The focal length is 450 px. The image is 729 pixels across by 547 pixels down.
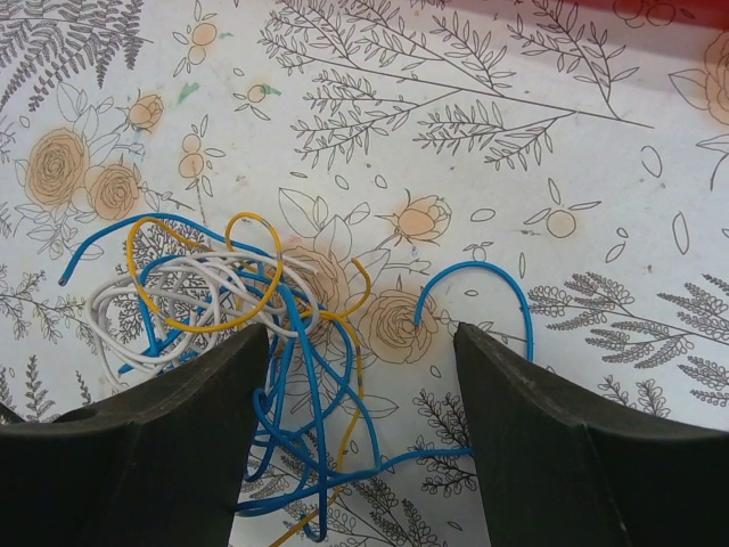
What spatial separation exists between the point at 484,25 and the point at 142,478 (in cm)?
17.3

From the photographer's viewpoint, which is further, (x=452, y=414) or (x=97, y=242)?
(x=97, y=242)

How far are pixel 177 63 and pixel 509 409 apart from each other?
202mm

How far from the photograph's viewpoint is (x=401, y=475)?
0.506 ft

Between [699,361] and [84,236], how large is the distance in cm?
24.7

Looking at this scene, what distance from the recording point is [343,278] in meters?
0.168

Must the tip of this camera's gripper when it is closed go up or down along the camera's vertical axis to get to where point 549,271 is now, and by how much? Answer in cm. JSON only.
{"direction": "up", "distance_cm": 2.1}

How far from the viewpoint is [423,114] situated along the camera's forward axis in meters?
0.165

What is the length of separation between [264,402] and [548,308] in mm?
97

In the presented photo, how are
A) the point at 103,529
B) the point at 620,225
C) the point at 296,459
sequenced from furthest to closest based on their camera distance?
the point at 296,459
the point at 620,225
the point at 103,529

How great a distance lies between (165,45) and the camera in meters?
0.205

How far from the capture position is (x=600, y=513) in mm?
61

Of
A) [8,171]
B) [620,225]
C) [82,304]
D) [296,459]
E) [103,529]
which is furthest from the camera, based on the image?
[8,171]

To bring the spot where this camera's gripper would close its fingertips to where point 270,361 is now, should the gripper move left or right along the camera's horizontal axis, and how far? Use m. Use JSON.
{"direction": "left", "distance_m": 0.035}

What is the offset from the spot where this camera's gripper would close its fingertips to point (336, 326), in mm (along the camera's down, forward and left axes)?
(-1, 17, 9)

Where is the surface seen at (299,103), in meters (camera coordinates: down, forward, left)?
(-0.071, 0.181, 0.027)

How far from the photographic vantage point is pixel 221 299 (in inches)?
6.76

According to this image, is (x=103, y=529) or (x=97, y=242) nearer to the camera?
(x=103, y=529)

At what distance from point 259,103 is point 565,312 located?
145mm

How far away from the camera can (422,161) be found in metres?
0.164

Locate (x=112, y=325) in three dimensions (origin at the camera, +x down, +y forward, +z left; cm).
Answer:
(2.1, 19.7, 11.2)

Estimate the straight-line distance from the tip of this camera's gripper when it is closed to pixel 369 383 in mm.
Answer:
22

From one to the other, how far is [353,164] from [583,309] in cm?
9.6

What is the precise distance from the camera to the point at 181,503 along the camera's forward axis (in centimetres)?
8.2

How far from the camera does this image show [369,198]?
0.168 metres

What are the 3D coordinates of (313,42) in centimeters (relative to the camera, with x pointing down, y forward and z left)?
(-9.7, 18.2, 2.1)

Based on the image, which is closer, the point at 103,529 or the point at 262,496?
the point at 103,529
